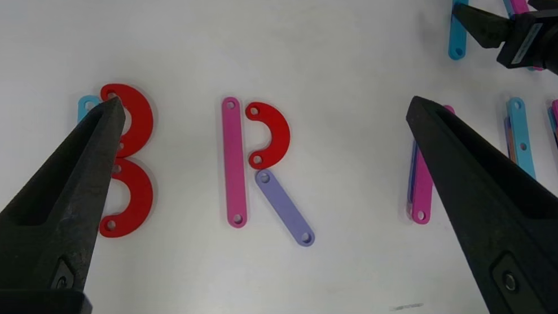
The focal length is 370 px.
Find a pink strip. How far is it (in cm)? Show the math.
Position in the image: (235, 184)
Edge pixels: (230, 96), (238, 227)
Span in pixels = sqrt((238 - 230)^2 + (227 - 96)^2) = 131 px
Physical span ≈ 13.0 cm
Distance = focal length * physical span / span in pixels = 370 * 13.0 / 131 = 36.7 cm
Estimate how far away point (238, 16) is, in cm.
40.3
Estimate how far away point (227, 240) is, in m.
0.348
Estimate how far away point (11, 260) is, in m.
0.067
